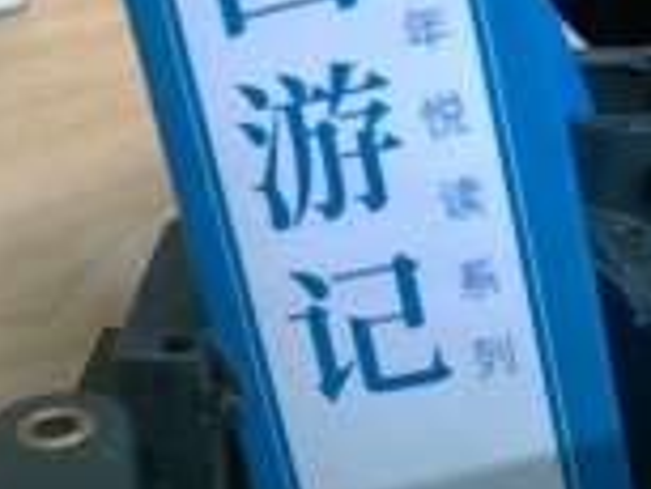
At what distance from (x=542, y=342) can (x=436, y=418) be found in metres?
0.011

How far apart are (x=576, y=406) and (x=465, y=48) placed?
0.030 meters

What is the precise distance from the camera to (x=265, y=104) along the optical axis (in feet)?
0.233

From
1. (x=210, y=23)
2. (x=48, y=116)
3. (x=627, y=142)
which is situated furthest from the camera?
(x=48, y=116)

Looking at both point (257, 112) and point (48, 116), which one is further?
point (48, 116)

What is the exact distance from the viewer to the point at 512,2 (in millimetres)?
68

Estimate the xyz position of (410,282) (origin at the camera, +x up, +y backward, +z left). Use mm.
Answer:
(-3, -73, -7)

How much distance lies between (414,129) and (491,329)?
0.017m

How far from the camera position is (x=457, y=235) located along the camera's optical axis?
0.237 ft

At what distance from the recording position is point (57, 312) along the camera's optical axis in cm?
23.2

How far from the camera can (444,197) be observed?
2.82 inches

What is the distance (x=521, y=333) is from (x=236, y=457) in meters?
0.027

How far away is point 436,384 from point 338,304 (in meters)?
0.010

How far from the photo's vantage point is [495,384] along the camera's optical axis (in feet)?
0.245

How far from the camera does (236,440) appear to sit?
0.262ft

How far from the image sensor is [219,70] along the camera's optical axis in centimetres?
7.0

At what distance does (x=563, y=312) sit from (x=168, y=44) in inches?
1.47

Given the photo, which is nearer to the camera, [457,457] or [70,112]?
[457,457]

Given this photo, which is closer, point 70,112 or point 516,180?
point 516,180

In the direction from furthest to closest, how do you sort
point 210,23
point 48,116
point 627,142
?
point 48,116 → point 627,142 → point 210,23

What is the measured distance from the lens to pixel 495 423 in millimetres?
75

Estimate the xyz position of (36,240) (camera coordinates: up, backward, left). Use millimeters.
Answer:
(1, -241, 76)

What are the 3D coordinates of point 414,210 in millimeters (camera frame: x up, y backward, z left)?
(3, -72, -7)
